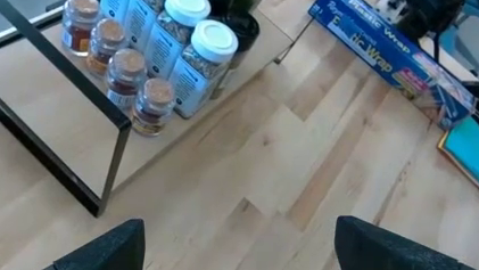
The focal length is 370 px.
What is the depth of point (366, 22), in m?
0.672
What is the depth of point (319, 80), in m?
0.636
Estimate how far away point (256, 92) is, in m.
0.565
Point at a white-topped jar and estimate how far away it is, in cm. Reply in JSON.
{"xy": [186, 11], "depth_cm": 36.0}
